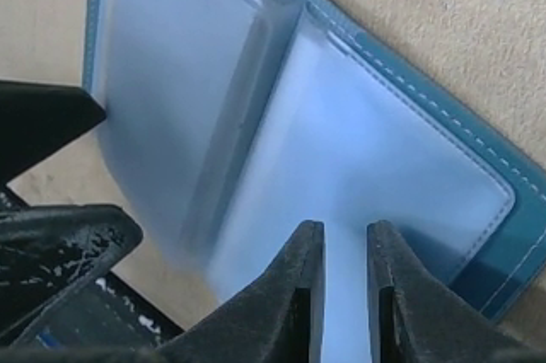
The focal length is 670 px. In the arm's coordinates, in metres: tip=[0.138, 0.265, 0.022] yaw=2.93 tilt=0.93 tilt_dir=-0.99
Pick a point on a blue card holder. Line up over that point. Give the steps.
Blue card holder: at (261, 113)
Spot straight below the gripper: (365, 227)
Error right in the image: about -0.035 m
Error up in the image: about 0.022 m
Image right, in the arm's axes = (cos(yaw), sin(yaw)) = (cos(2.93), sin(2.93)) = (-0.978, 0.210)
Image up, in the arm's axes = (-sin(yaw), cos(yaw)) = (-0.210, -0.978)
Move = error right * image right + error up * image up = -0.035 * (-0.978, 0.210) + 0.022 * (-0.210, -0.978) = (0.030, -0.029) m
Target = tip + move = (0.138, 0.265) + (0.030, -0.029) = (0.168, 0.236) m
Length of the move = sqrt(0.030^2 + (-0.029)^2) = 0.042 m
Lined up already (within 0.02 m)? 0.042 >= 0.02, so no
